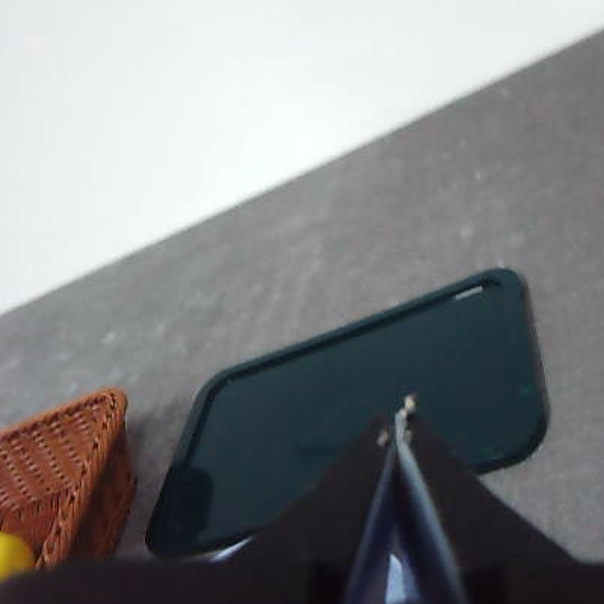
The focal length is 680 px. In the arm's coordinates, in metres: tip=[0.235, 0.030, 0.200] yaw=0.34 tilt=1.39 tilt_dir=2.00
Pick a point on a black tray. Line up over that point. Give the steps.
Black tray: at (355, 408)
Going straight down, the gripper lands: below the image
Gap right in the image: about -0.111 m
Gap up in the image: about 0.241 m
Image right, in the arm's axes = (cos(yaw), sin(yaw)) = (cos(0.34), sin(0.34)) = (0.943, 0.333)
Image up, in the arm's axes = (-sin(yaw), cos(yaw)) = (-0.333, 0.943)
Move = gap right * image right + gap up * image up = -0.111 * (0.943, 0.333) + 0.241 * (-0.333, 0.943) = (-0.185, 0.190) m
New position = tip + move = (0.235, 0.030) + (-0.185, 0.190) = (0.050, 0.220) m
Distance to move = sqrt((-0.185)^2 + 0.190^2) = 0.265 m
Lined up to begin with (within 0.02 m)? 0.265 >= 0.02, so no
